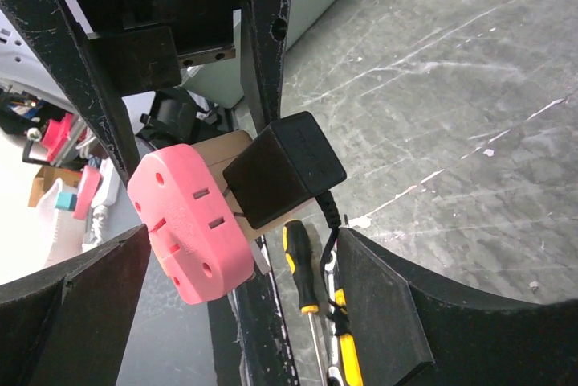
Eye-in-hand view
If the pink socket block @ (199, 243) is tapped gently on its left side as the camera sees it, so it shifts a bit, are the black plug and the pink socket block @ (199, 243) closer together or further apart afterwards?
closer together

If someone behind the camera can't find the pink socket block @ (199, 243), should I say check to the left or right of the black plug?
left

Discarding the one that sits lower in the picture, which of the black plug or the pink socket block @ (199, 243) is kept?
the black plug

